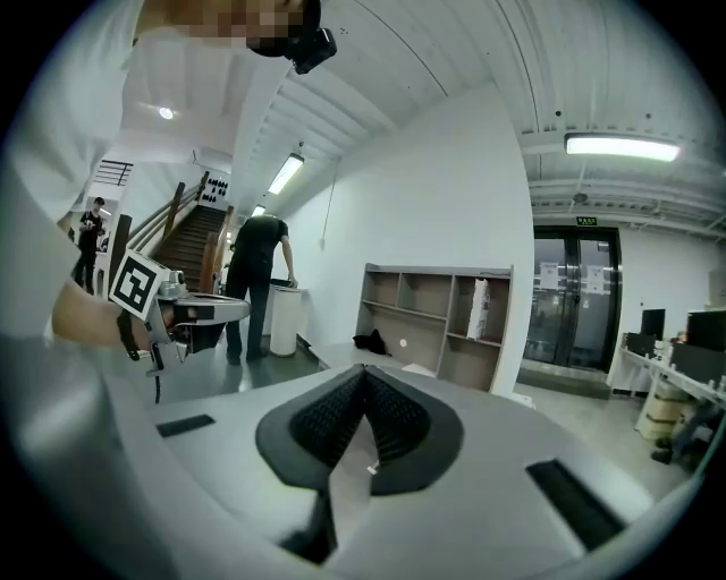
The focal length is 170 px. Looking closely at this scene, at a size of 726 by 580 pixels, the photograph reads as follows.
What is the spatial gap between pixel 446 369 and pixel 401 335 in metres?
0.36

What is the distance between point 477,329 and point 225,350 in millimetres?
2136

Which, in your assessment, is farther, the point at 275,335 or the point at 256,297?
the point at 275,335

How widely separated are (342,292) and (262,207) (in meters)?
3.39

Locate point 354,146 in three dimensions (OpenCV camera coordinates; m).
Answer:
(-0.166, -1.811, 1.860)

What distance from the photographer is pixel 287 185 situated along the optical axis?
297.3 centimetres

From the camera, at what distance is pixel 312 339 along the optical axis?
1.96 meters

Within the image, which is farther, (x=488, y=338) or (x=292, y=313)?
(x=292, y=313)

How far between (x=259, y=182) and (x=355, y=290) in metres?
3.37

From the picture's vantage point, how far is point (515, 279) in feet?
2.17

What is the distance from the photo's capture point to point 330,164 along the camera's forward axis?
7.431ft

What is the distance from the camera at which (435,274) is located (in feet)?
2.89

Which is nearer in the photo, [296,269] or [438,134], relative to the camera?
[438,134]

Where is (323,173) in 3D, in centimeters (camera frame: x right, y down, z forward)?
(-68.9, -178.0, 239.1)

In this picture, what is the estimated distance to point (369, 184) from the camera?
1.54 meters

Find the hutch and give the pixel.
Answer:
(437, 318)

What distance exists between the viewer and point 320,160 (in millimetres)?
2222

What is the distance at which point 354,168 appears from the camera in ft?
5.82
